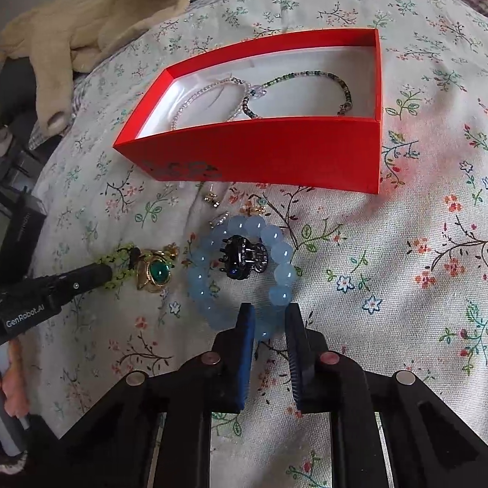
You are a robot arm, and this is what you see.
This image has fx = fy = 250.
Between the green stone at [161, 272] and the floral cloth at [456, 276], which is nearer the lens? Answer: The floral cloth
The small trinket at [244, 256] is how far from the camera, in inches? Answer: 5.1 in
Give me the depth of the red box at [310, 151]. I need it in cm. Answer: 10.7 cm
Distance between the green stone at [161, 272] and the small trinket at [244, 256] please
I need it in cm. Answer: 6.7 cm
